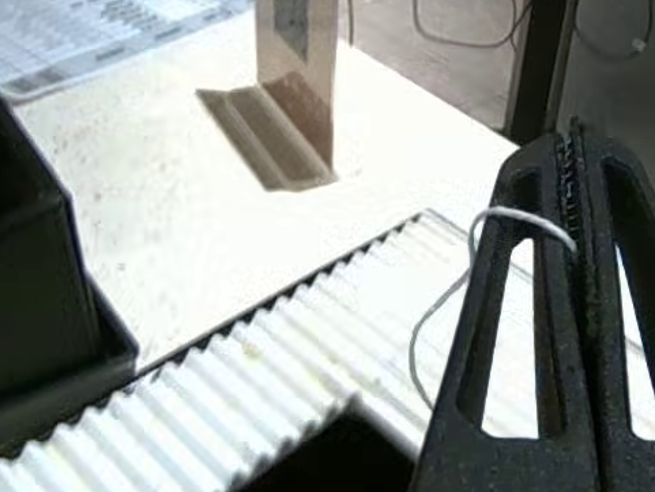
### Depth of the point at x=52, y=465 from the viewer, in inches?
Roughly 6.0 in.

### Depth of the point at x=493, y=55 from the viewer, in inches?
Roughly 81.6 in.

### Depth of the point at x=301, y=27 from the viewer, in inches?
Roughly 17.3 in.

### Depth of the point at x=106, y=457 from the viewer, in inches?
Roughly 6.0 in.

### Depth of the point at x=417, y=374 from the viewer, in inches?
Roughly 6.5 in.

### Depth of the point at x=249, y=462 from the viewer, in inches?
Roughly 5.9 in.

